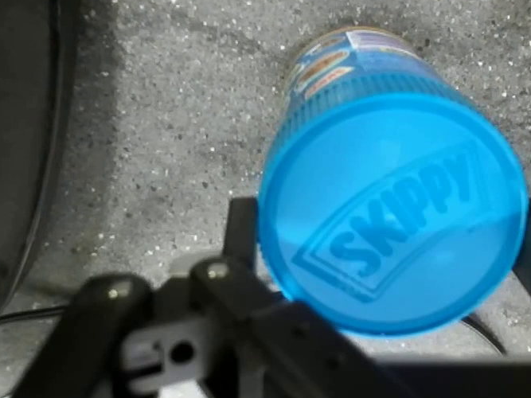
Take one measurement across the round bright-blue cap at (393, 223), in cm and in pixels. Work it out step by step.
Real span ≈ 7.1 cm
Edge pixels: (393, 93), (393, 336)
Apparent span = 336 - 93 = 243 px
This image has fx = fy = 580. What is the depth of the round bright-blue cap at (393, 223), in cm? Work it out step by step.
Depth = focal length · real span / apparent span = 580 · 7.1 / 243 = 16.9 cm
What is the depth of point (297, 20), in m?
0.273
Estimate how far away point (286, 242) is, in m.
0.165
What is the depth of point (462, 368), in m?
0.094
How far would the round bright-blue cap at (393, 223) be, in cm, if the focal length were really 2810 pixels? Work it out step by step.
Depth = focal length · real span / apparent span = 2810 · 7.1 / 243 = 82.1 cm
